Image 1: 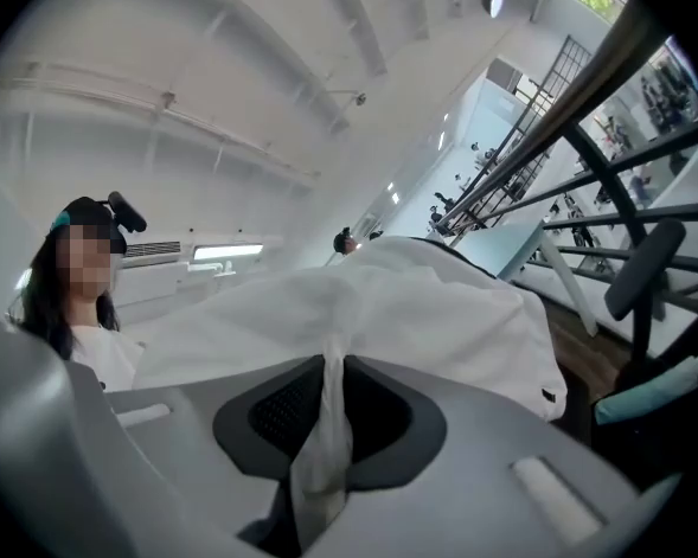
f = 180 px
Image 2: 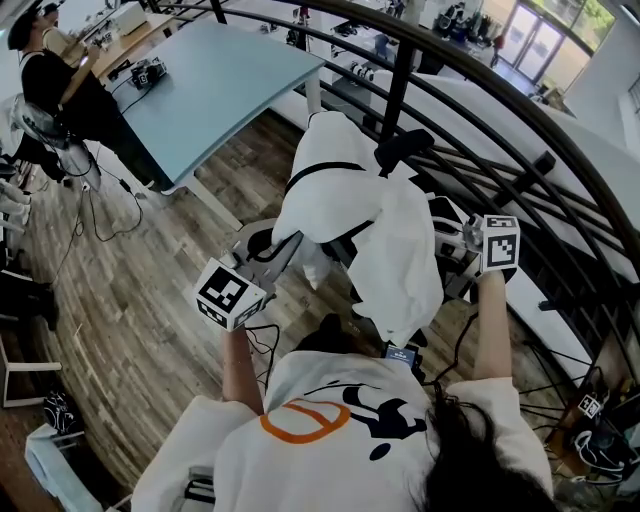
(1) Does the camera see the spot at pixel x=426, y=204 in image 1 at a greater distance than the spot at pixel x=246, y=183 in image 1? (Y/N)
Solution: Y
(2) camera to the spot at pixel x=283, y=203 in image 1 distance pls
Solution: approx. 3.21 m
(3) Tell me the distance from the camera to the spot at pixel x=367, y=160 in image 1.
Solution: approx. 3.07 m
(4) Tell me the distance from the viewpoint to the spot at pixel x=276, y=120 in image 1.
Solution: approx. 1.86 m
